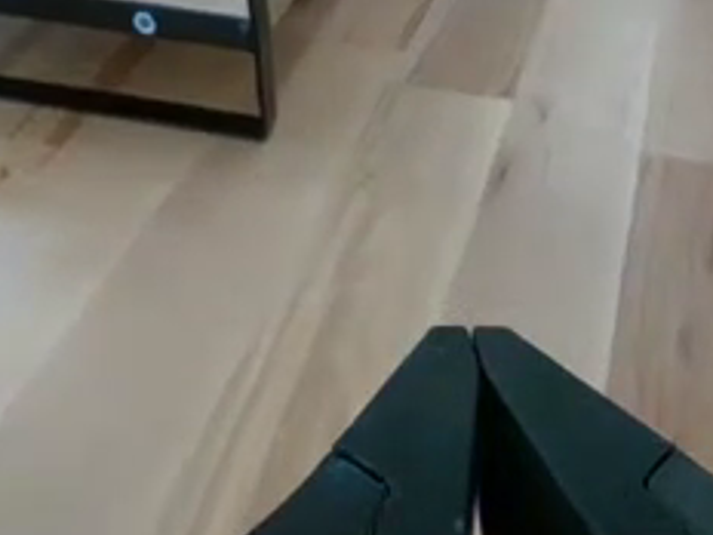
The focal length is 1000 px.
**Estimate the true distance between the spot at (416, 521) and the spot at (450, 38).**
32 cm.

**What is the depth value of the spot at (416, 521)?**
7 cm.

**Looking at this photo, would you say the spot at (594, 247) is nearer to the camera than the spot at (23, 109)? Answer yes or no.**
Yes.

